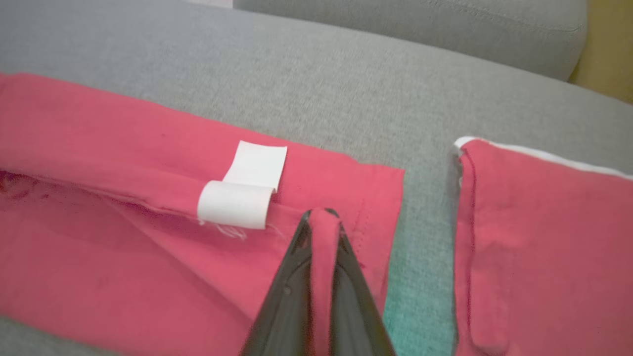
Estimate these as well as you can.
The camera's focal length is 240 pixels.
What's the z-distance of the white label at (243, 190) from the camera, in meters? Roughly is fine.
0.11 meters

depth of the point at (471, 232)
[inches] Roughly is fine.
5 inches

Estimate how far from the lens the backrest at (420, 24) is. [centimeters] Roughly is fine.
33 centimeters

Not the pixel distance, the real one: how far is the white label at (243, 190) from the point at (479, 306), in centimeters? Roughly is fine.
12 centimeters

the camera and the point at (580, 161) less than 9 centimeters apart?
no

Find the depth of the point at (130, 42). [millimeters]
206 millimeters

